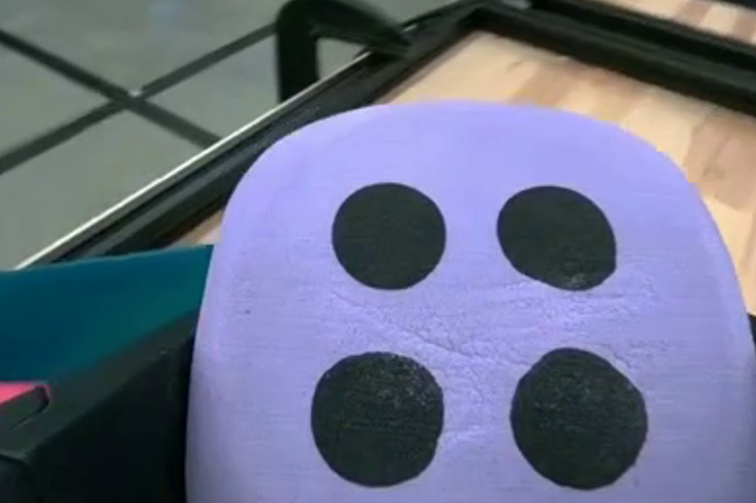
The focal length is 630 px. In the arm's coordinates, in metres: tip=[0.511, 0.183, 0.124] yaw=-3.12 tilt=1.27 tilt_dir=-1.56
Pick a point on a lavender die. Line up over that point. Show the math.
Lavender die: at (465, 338)
Going straight down, the gripper lands at: (470, 337)
Error right in the image ~ -0.003 m
Error up in the image ~ -0.018 m
Image right, in the arm's axes = (cos(yaw), sin(yaw)) = (cos(-3.12), sin(-3.12)) = (-1.000, -0.022)
Image up, in the arm's axes = (-sin(yaw), cos(yaw)) = (0.022, -1.000)
Move = error right * image right + error up * image up = -0.003 * (-1.000, -0.022) + (-0.018) * (0.022, -1.000) = (0.003, 0.018) m
Target = tip + move = (0.511, 0.183) + (0.003, 0.018) = (0.514, 0.201) m
Distance to move = sqrt(0.003**2 + 0.018**2) = 0.018 m
Lined up already (within 0.02 m)? 0.018 < 0.02, so yes
